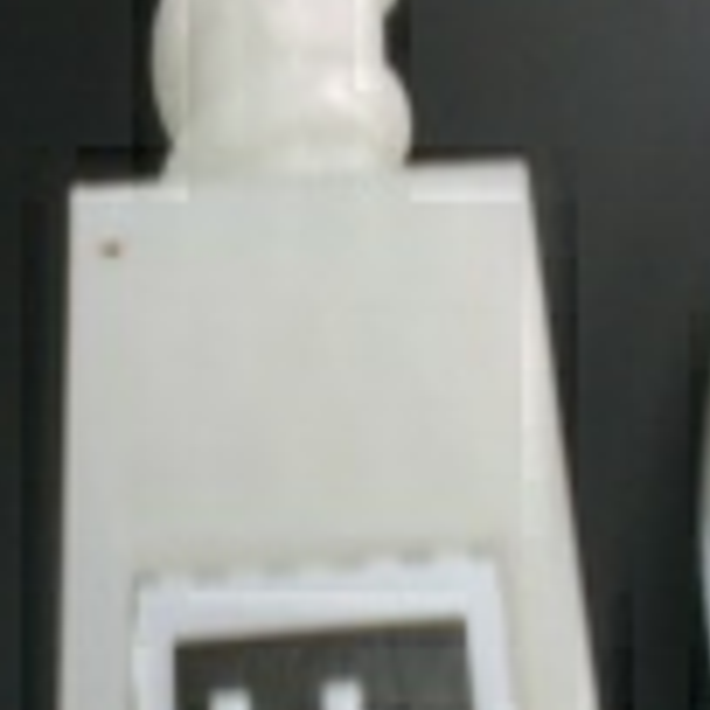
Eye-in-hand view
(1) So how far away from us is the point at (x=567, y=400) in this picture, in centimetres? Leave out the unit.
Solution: 20.4
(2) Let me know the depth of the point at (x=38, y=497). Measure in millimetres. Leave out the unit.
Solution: 198
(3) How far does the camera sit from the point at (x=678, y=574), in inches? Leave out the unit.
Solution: 7.9
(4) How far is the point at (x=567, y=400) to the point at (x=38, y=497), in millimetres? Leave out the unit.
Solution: 97
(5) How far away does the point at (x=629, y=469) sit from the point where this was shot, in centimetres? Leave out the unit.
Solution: 20.3
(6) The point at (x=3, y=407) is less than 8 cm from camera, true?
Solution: No.
